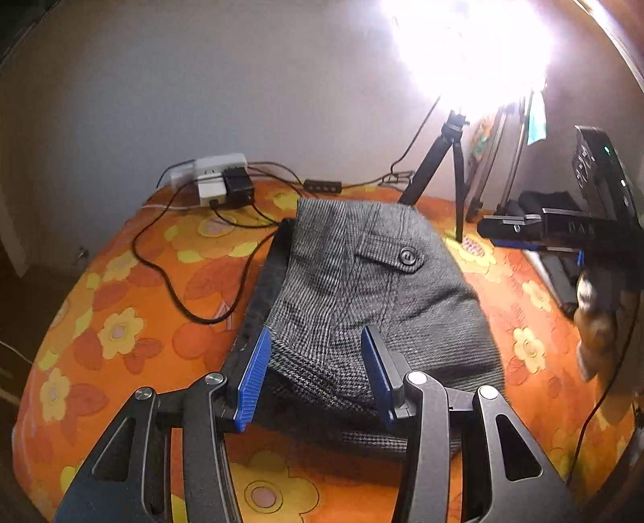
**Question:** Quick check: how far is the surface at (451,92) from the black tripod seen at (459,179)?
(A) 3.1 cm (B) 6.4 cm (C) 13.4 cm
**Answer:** C

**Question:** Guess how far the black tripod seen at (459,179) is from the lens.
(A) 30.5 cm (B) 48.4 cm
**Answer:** A

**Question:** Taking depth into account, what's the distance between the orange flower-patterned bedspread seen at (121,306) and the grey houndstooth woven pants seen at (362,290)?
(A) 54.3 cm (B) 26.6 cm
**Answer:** B

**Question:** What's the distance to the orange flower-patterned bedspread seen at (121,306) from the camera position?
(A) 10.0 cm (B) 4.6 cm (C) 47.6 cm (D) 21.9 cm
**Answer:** D

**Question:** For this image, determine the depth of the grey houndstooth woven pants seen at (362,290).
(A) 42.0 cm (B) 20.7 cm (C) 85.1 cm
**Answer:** B

